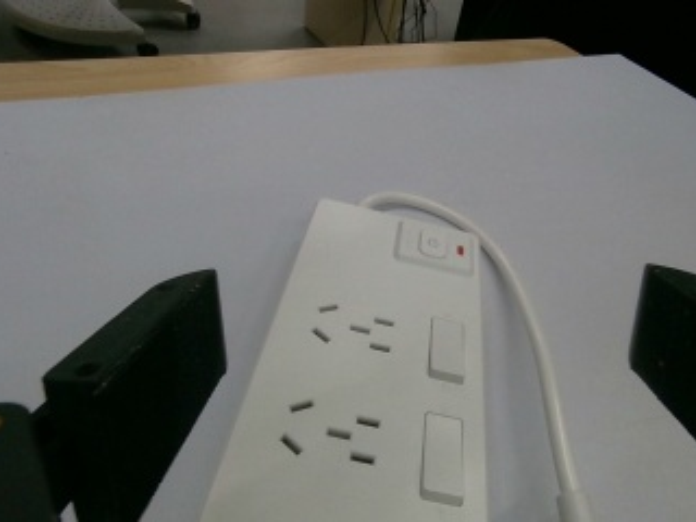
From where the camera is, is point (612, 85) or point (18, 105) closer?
point (18, 105)

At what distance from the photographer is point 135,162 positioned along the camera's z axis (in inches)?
10.86

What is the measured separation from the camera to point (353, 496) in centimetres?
14.1

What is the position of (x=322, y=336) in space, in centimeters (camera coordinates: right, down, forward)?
(-0.9, 2.8, 18.0)

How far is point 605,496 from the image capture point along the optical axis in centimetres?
17.5

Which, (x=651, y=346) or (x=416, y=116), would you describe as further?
(x=416, y=116)

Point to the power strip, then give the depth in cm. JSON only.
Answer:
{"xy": [375, 381], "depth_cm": 16.9}

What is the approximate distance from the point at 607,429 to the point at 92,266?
23.8cm

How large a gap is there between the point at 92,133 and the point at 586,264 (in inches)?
11.98

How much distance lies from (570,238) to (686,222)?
4.32 inches

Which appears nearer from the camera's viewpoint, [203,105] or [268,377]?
[268,377]

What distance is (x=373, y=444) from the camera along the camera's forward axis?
15.3 cm

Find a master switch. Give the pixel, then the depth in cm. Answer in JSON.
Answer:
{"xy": [436, 246], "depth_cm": 22.2}

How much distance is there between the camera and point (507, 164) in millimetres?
340

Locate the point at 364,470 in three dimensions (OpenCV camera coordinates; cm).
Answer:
(0.5, 6.6, 14.7)

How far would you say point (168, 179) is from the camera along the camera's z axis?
0.882 feet

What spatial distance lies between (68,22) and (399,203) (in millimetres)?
1683

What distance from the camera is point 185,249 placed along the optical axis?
0.23 metres

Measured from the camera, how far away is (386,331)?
0.609ft
